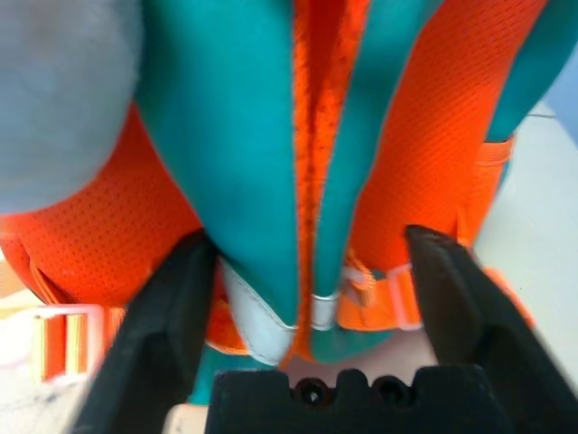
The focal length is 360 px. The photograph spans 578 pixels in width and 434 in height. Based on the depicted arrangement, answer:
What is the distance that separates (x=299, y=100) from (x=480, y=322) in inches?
2.51

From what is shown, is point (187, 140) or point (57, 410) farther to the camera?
point (57, 410)

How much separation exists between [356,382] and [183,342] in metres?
0.039

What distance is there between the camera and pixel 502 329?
75 millimetres

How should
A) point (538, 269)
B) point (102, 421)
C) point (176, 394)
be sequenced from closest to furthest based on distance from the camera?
point (102, 421)
point (176, 394)
point (538, 269)

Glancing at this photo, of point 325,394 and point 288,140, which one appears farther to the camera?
point 288,140

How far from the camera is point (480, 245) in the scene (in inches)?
11.92

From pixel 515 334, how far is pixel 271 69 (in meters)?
0.076

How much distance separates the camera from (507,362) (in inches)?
2.88

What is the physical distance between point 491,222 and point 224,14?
0.324m

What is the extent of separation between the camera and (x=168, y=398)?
81 millimetres

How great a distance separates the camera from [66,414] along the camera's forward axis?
19.1 cm

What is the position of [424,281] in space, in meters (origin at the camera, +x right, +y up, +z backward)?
(0.042, -0.019, -0.105)

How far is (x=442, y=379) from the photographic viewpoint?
63 mm

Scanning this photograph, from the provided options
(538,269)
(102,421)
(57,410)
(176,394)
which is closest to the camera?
(102,421)

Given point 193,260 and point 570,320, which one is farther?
point 570,320

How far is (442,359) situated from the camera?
9.4cm

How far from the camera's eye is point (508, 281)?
0.918 feet

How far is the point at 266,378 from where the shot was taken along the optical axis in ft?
0.211

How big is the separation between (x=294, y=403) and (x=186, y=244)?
0.188ft

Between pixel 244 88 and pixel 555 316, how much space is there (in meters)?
0.295

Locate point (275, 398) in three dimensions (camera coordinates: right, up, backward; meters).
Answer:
(-0.001, -0.031, -0.061)

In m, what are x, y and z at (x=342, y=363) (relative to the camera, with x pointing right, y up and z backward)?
(0.038, -0.091, -0.221)
